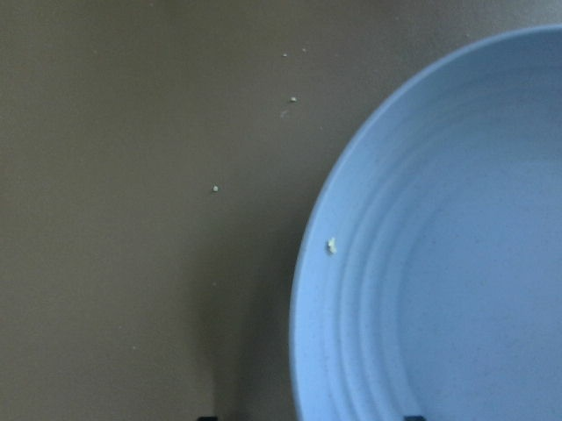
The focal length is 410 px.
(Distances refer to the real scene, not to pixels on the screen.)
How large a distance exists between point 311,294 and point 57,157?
0.110 metres

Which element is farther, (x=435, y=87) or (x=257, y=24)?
(x=257, y=24)

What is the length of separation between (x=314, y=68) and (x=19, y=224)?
0.431 feet

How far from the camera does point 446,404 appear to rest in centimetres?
15.8

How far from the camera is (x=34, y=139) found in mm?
158

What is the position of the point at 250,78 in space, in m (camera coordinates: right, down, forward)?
(-0.013, -0.055, 0.168)

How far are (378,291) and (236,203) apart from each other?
2.56 inches

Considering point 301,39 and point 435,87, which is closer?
point 435,87

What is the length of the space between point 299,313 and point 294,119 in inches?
3.10

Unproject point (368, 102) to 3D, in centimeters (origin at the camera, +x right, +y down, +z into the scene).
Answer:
(3.6, -4.7, 17.1)

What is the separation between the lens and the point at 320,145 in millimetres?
168

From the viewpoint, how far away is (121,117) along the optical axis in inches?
6.37

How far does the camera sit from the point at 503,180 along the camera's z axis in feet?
0.549

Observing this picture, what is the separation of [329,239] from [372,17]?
0.327 feet

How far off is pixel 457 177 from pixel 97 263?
0.145m

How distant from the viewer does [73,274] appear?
0.508 feet

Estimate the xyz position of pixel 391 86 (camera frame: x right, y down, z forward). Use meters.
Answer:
(0.046, -0.054, 0.173)

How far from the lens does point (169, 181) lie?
0.528 feet

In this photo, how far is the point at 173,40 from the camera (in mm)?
166

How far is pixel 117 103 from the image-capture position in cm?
16.2
